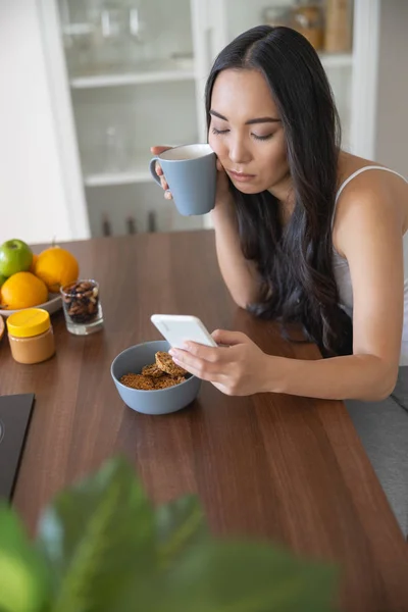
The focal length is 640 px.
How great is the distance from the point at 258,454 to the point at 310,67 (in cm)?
62

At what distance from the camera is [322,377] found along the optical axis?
3.07 ft

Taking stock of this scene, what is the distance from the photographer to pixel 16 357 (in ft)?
3.59

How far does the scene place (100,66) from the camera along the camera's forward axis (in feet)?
8.95

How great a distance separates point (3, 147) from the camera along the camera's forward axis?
9.01ft

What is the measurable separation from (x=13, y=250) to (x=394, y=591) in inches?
34.7

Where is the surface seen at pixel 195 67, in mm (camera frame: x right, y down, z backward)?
(-35, -968, -2617)

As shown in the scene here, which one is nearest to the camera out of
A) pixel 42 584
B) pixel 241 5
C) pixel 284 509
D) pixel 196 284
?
pixel 42 584

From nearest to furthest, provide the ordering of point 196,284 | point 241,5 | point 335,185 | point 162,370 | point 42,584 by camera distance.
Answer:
point 42,584
point 162,370
point 335,185
point 196,284
point 241,5

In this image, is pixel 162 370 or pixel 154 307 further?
pixel 154 307

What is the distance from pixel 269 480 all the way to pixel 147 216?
239 cm

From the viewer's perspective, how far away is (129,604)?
319 mm

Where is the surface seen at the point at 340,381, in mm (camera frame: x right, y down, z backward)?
(200, 112, -946)

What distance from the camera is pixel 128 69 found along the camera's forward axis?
2719mm

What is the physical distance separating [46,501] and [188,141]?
2346 millimetres

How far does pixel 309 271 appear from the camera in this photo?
3.92ft

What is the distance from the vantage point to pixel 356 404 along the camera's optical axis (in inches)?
45.6

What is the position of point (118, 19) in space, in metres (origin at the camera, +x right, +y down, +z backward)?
(-0.35, -1.18, -2.66)

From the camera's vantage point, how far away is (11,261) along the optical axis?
1.21 metres

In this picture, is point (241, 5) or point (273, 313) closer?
point (273, 313)

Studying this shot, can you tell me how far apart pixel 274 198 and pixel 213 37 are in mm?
1471

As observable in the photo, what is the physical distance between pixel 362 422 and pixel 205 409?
33 centimetres
